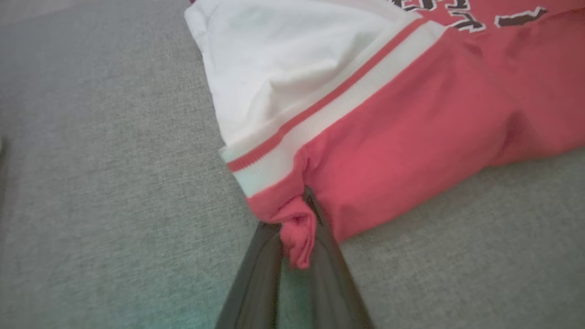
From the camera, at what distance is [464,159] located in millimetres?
89

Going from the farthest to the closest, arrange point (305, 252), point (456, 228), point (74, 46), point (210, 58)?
point (74, 46) → point (210, 58) → point (456, 228) → point (305, 252)

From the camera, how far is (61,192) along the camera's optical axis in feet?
0.316

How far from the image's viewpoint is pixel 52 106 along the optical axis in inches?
4.60

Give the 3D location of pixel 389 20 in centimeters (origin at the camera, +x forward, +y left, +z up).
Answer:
(10.0, -4.4, 7.1)

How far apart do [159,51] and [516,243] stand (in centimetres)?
21.5

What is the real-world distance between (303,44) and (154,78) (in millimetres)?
88

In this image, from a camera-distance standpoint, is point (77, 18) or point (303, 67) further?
point (77, 18)

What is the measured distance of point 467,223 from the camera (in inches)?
3.78

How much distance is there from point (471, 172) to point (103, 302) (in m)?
0.156

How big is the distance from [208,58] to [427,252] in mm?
140

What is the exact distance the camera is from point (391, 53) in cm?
9.4

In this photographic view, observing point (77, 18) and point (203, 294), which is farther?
point (77, 18)

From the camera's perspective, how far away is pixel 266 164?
3.27 inches

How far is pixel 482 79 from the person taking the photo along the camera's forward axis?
0.094 meters

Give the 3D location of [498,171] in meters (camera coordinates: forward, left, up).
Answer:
(0.106, -0.102, 0.002)

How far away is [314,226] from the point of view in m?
0.076
